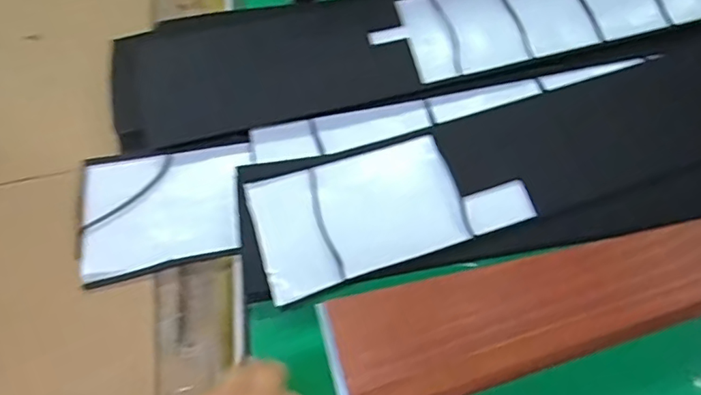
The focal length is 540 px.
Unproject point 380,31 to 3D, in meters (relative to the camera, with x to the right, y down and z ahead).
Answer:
(0.027, -0.145, 0.461)

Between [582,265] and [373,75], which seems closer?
[582,265]

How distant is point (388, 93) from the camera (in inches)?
17.71

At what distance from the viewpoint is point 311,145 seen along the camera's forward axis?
44.9 cm

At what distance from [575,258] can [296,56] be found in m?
0.268

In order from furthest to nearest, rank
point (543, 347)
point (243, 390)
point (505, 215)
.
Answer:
1. point (505, 215)
2. point (543, 347)
3. point (243, 390)

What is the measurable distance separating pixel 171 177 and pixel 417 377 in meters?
0.250

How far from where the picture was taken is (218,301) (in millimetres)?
416

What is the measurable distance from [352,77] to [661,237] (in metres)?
0.262

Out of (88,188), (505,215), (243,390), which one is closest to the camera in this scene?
(243,390)

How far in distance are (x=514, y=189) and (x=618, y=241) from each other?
0.276 feet

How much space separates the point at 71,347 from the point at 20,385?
0.037 m

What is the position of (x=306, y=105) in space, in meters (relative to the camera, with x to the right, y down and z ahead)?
(-0.035, -0.078, 0.453)

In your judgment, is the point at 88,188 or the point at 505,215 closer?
the point at 505,215

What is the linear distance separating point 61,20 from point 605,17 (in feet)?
1.645

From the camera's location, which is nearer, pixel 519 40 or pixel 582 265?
pixel 582 265

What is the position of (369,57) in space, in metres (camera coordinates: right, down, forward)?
(0.017, -0.119, 0.453)

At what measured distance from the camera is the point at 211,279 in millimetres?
421

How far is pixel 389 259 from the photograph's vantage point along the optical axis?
15.65 inches

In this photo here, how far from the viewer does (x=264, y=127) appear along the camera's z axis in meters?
0.456

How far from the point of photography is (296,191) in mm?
414

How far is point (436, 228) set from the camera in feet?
1.301

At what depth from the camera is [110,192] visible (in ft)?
1.454
